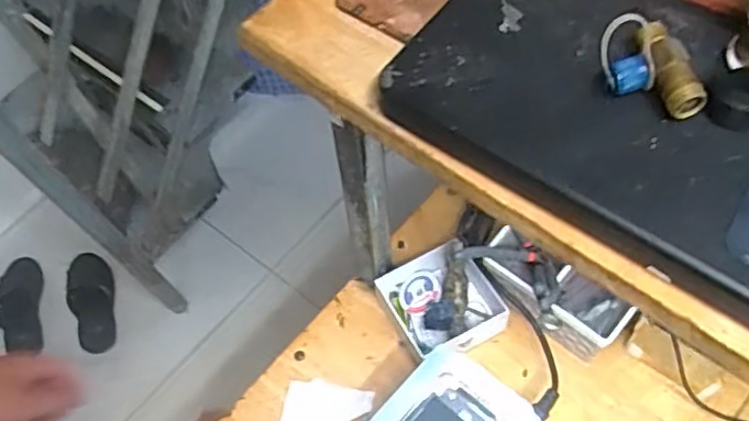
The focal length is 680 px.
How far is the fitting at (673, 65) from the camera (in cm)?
31.1
